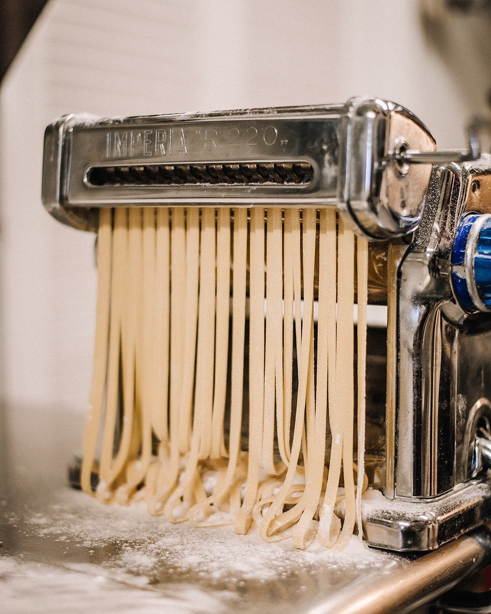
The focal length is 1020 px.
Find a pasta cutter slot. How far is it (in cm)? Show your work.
Pixel: (203, 175)
Edge pixels: (85, 177), (311, 173)
Span in the image = √((311 - 85)² + (177 - 173)²) = 226 px
Real span ≈ 17.5 cm
Distance from the camera = focal length × real span / span in the image = 1020 × 17.5 / 226 = 79.0 cm
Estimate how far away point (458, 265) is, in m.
0.75
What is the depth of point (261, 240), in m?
0.79
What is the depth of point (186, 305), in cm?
83.4
